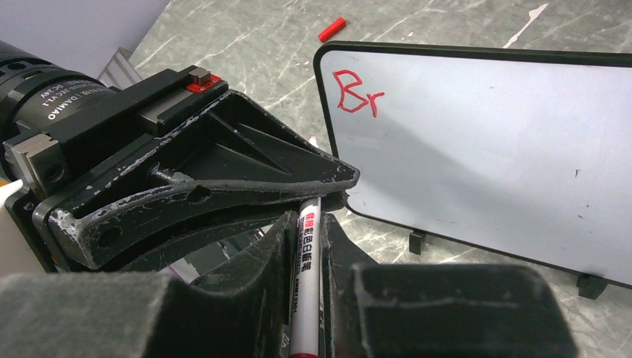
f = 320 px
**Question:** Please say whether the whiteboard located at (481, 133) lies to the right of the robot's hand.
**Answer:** yep

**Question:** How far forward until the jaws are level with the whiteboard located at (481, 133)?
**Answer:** 9.0 cm

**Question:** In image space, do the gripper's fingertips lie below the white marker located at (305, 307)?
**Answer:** nope

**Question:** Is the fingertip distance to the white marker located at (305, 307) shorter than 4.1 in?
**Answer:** yep

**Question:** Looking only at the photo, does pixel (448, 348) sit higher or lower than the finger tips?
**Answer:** lower

